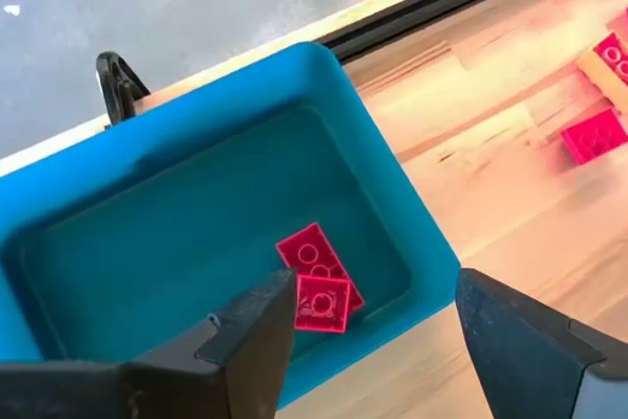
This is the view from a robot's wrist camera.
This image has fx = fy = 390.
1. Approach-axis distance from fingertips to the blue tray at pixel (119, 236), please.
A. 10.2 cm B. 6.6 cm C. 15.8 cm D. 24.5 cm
C
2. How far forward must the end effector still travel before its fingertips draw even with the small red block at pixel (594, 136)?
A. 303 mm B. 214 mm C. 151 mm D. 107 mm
B
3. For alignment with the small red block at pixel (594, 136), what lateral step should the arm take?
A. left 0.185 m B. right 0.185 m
B
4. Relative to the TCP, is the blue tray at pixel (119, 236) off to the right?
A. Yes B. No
B
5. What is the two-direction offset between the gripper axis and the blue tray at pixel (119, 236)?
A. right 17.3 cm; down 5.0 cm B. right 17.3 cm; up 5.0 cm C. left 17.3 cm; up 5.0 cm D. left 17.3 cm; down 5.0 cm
D
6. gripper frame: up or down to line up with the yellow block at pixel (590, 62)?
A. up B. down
A
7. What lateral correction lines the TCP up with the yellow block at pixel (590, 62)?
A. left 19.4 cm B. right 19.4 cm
B
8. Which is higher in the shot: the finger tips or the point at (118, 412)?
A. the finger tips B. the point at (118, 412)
A
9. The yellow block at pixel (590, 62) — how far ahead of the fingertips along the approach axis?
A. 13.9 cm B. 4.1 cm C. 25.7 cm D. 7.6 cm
C
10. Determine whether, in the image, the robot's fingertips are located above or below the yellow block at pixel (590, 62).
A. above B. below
B
